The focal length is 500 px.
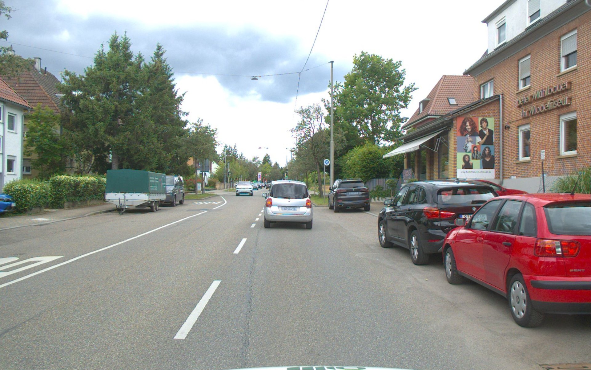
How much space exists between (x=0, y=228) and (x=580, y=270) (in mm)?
16795

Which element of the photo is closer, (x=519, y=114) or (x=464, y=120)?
(x=519, y=114)

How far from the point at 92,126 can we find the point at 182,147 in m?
9.79

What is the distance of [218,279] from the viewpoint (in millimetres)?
7777

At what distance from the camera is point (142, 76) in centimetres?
4145

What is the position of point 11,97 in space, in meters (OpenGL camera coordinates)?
(-19.62, 5.47, -33.75)

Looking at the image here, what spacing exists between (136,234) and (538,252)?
1170 cm

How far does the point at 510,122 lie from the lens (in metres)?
25.0

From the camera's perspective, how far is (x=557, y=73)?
20.8 m

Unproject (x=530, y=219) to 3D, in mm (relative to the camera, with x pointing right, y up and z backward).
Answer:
(2668, -411, -5759)

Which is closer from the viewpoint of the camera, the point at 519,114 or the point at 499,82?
the point at 519,114

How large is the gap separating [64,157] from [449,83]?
124 ft

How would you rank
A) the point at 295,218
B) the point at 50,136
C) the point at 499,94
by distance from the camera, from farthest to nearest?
the point at 50,136 > the point at 499,94 > the point at 295,218

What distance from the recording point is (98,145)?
43.5 m

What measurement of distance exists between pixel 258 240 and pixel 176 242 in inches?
81.2

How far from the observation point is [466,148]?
25.9 meters

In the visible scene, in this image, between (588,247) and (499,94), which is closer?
(588,247)

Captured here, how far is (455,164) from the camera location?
2587 centimetres

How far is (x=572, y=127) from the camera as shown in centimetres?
2158

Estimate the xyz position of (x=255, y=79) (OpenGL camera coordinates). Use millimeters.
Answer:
(-3509, 7747, -39364)

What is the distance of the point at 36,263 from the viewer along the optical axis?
9389mm

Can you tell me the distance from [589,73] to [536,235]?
16279 millimetres

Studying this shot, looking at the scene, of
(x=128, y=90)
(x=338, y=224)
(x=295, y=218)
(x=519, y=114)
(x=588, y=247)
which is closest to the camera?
(x=588, y=247)
